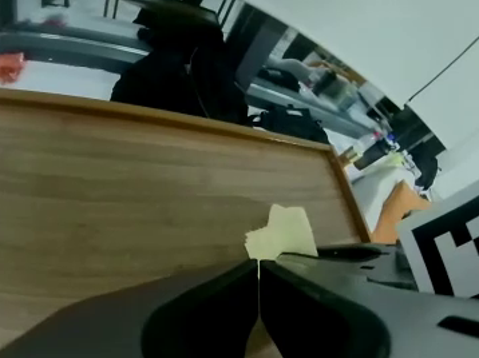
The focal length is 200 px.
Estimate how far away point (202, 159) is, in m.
0.211
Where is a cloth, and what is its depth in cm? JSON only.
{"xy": [280, 233], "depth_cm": 18.8}
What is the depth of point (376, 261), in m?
0.120
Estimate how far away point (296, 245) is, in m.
0.180
